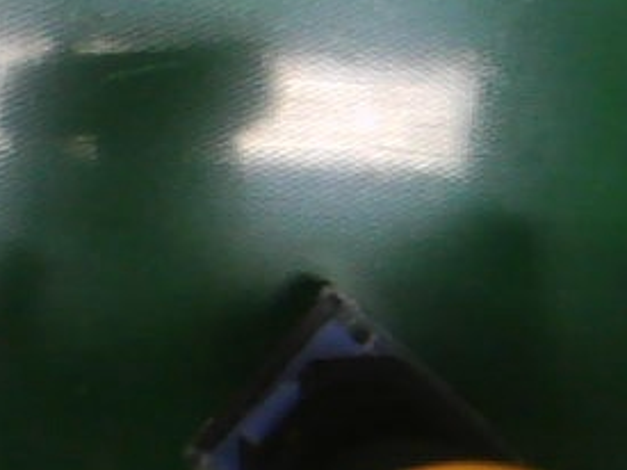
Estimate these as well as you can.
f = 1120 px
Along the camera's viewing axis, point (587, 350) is 6.8 inches out.
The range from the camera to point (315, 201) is 6.5 inches.
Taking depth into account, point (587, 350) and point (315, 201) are 1.9 inches apart.
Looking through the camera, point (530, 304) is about 6.7 inches away.
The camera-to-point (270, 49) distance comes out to 6.4 inches.
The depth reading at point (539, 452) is 6.9 inches.
